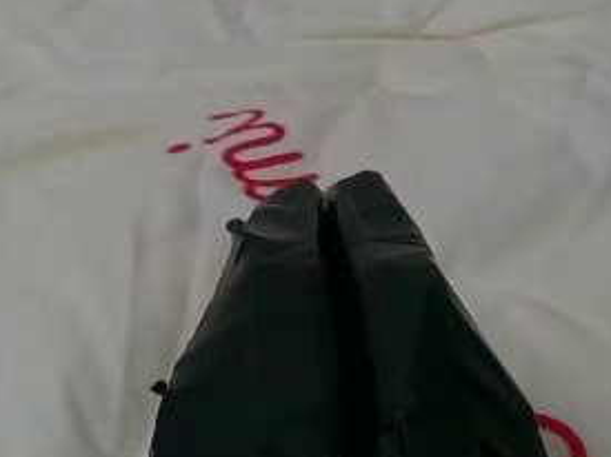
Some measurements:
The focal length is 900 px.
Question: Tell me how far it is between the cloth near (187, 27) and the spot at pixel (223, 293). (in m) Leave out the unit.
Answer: 0.252

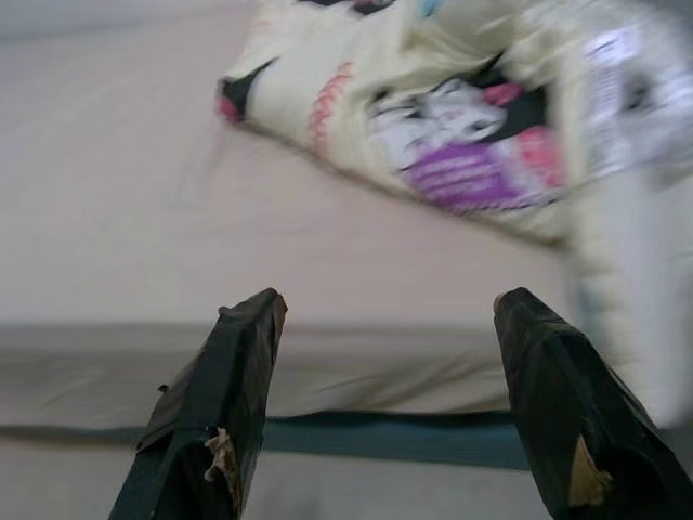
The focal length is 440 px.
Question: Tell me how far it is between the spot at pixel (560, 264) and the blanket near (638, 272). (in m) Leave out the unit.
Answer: 0.092

